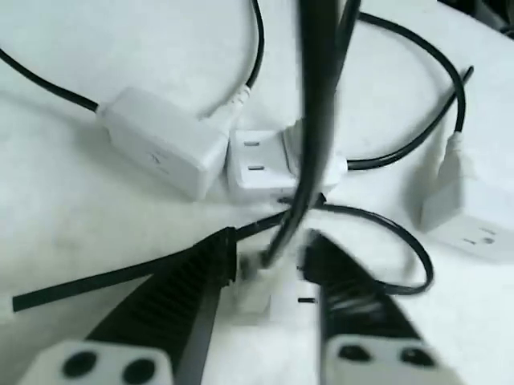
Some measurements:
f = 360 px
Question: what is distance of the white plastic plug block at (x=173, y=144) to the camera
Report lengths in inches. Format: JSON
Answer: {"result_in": 5.8}

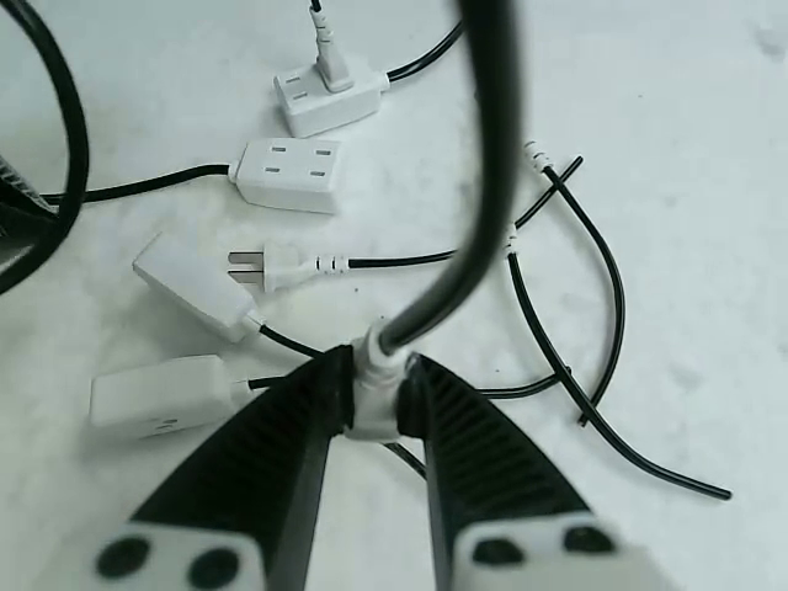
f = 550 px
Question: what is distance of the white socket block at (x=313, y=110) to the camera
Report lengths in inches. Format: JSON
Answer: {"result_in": 10.7}

